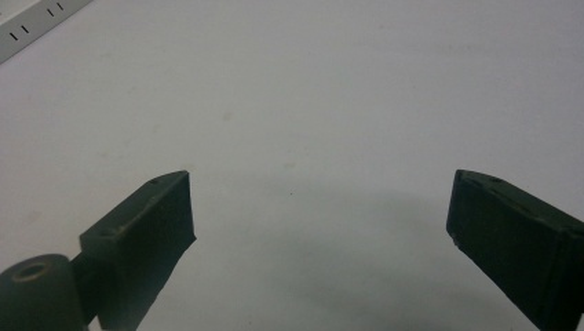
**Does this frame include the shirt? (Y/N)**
N

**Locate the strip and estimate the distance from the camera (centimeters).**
(x=26, y=21), 29.5 cm

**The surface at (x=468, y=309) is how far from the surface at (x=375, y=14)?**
22.0 cm

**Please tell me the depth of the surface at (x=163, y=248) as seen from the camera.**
7.7 cm

